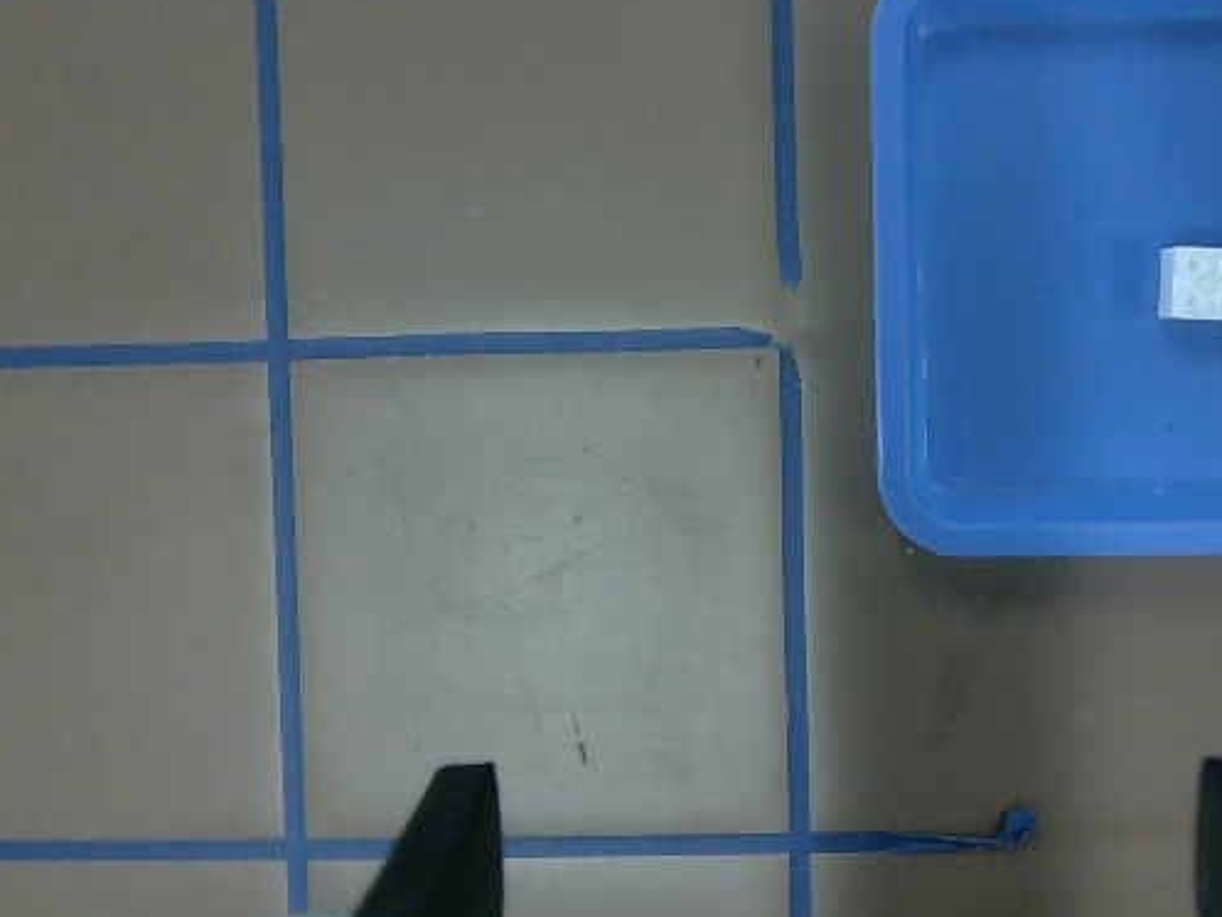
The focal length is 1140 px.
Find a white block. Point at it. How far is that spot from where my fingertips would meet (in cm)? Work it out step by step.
Where the fingertips would meet: pixel (854, 772), depth ≈ 16.0 cm
White block: pixel (1198, 279), depth ≈ 50.6 cm
Ahead = object depth − fingertip depth = 50.6 − 16.0 = 34.6 cm
Right of the fingertips ≈ 17.9 cm
Down from the fingertips ≈ -9.5 cm
Total distance = √(ahead² + right² + down²) = √(34.6² + 17.9² + (-9.5)²) = 40.1 cm
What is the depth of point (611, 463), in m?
0.54
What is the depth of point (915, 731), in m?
0.54
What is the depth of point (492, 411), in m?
0.54
